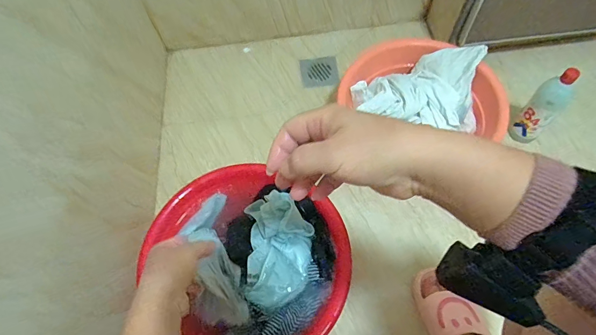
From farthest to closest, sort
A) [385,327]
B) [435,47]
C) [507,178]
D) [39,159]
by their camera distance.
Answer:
[435,47] → [385,327] → [39,159] → [507,178]

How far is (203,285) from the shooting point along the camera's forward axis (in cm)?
44.9

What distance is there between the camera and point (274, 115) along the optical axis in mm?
911

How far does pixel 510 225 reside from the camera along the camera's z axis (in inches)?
9.31

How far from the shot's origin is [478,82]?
31.15 inches

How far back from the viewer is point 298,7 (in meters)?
0.955

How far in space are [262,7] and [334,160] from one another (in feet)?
2.674

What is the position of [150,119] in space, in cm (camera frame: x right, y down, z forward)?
(-35.1, -11.4, 86.6)

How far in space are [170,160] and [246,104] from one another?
9.16 inches

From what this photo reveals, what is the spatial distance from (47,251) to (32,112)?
186 mm

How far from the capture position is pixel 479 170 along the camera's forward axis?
0.770 ft

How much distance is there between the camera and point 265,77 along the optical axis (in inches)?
37.46

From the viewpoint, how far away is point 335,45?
3.254 feet

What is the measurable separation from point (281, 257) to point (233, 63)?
57.5 cm

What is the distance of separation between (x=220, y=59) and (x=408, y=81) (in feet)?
1.670

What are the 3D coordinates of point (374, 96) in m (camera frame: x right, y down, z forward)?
(0.163, -0.151, 0.779)

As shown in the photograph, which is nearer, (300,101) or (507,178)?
(507,178)

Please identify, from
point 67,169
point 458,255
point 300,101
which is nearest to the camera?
point 458,255

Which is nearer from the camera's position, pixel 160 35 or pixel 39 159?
pixel 39 159

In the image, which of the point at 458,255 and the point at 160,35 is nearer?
the point at 458,255

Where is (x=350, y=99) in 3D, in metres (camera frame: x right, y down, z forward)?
(0.119, -0.152, 0.822)

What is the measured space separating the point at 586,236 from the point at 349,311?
0.541 metres

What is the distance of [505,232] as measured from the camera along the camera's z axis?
240 millimetres
